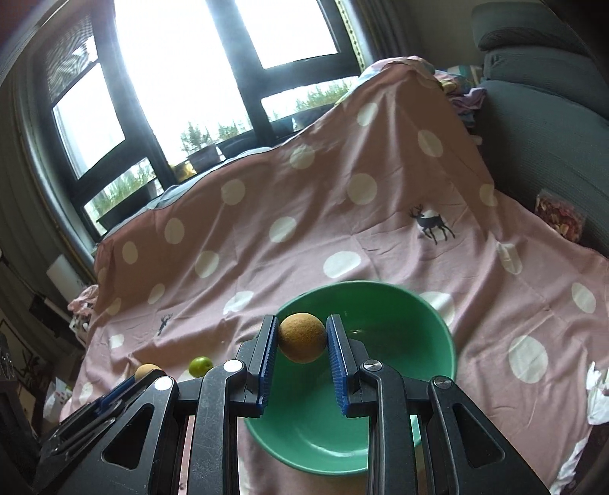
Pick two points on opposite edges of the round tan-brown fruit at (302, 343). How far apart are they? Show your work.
Physical size ≈ 2.6 cm
Opposite edges: (302, 312), (302, 364)
Apparent size = 364 − 312 = 52 px
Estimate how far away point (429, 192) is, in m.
0.421
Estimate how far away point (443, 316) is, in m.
0.267
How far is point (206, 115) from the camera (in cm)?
102.2
